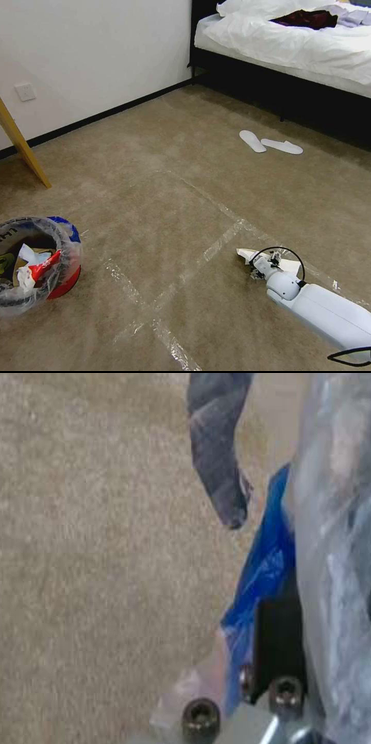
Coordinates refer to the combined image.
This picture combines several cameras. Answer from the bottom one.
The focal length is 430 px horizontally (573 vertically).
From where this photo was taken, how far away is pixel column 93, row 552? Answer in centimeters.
approximately 46.8 cm
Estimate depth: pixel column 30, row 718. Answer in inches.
approximately 15.7 in
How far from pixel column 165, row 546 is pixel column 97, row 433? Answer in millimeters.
approximately 128 mm
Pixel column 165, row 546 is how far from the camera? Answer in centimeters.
approximately 49.0 cm
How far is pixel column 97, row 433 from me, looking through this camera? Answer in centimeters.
approximately 52.4 cm
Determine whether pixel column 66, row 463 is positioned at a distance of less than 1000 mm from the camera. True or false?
true
